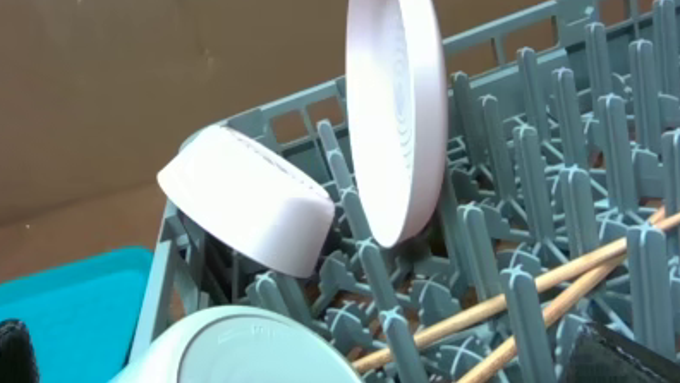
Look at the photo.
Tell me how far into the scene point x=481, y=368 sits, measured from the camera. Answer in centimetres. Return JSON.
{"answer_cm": 25.8}
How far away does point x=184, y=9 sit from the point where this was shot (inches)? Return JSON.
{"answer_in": 21.8}
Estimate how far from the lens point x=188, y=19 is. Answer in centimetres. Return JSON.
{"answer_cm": 55.8}
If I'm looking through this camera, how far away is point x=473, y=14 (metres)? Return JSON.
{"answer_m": 0.562}
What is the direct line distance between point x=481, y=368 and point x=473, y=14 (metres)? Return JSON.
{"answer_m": 0.404}
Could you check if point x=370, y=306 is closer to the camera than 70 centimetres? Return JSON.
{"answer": true}
